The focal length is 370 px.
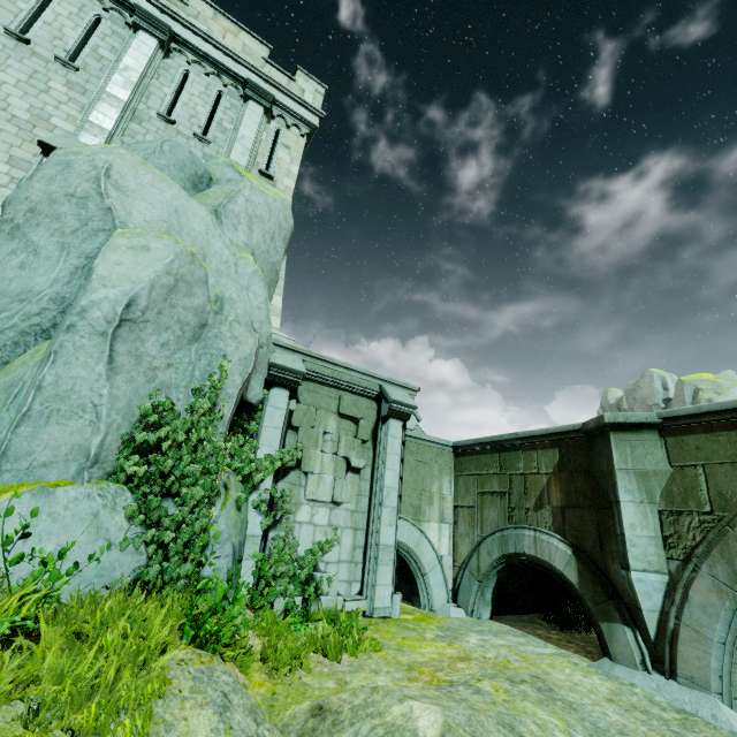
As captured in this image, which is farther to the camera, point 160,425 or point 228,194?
point 228,194

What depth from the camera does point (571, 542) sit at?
844 centimetres

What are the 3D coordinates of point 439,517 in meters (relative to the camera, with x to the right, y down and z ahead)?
(2.17, 4.57, 11.30)

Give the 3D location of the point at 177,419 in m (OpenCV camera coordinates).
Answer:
(-2.96, 0.80, 5.73)

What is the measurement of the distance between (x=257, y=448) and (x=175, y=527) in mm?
2928

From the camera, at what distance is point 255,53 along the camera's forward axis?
12445mm

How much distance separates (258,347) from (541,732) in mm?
7121

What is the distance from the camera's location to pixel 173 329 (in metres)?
6.12

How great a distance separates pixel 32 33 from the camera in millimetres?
8898

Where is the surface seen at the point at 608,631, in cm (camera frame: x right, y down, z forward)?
(475, 521, 729)

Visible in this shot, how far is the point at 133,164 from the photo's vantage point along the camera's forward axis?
7301 mm

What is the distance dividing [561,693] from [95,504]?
7.48m

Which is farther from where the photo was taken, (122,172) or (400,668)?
(122,172)

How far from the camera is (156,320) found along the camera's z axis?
19.0ft

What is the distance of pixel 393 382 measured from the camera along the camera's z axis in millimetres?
10977

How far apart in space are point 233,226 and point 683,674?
1238cm

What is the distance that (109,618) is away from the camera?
10.4 ft

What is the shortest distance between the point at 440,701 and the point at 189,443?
15.6 feet

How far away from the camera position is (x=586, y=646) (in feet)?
27.6

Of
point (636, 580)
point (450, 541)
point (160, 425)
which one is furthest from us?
point (450, 541)

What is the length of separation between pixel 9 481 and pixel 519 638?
10074 mm

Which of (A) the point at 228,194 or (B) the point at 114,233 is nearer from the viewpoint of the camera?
(B) the point at 114,233

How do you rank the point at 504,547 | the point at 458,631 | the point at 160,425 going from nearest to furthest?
the point at 160,425 < the point at 458,631 < the point at 504,547
